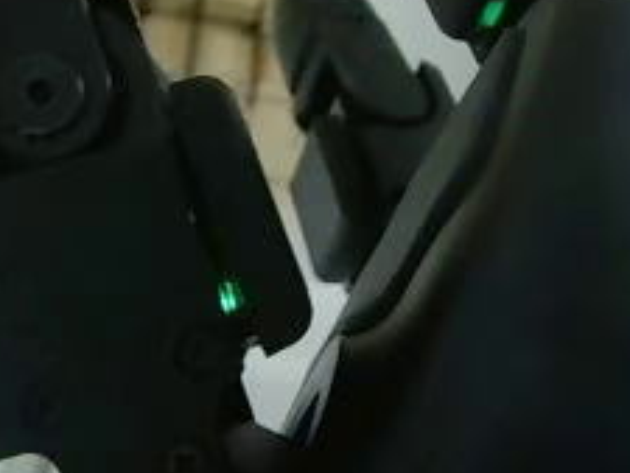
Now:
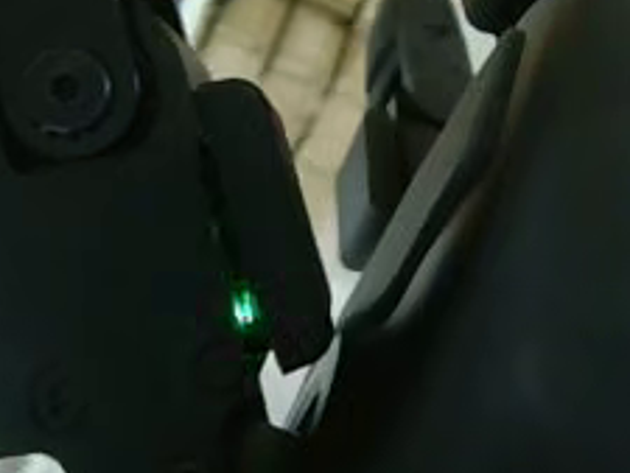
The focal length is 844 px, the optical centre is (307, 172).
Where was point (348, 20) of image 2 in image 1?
[253, 26]
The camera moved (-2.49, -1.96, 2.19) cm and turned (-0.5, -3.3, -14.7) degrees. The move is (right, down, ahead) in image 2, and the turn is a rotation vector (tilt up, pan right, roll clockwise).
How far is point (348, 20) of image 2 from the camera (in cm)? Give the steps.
Same point in image 1: (253, 26)
Lens distortion: small
Corrected for the turn = (253, 26) rotated by (0.5, 3.3, 14.7) degrees = (341, 16)
Disparity in x = 341 - 348 = -7 px, too small to triangulate
Estimated depth ≈ 330.2 cm
